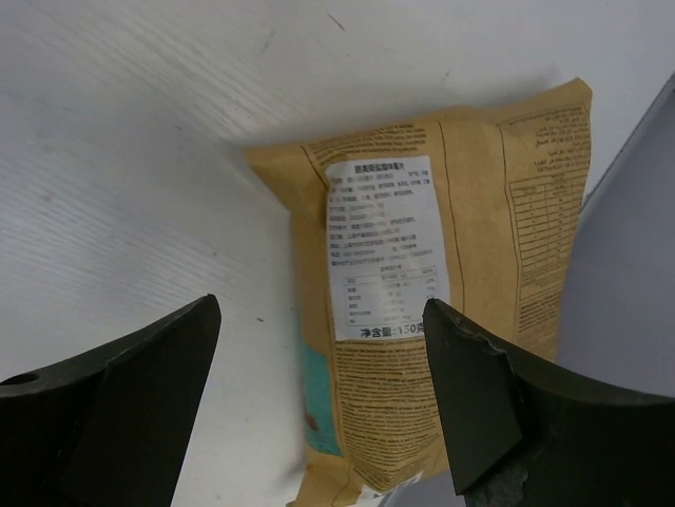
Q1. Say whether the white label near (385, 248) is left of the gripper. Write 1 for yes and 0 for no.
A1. 0

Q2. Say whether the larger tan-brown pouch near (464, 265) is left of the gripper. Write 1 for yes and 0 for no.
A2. 0

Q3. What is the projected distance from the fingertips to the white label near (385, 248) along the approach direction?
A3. 4.5 centimeters

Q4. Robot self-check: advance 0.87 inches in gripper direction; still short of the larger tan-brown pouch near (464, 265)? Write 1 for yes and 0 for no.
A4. 1

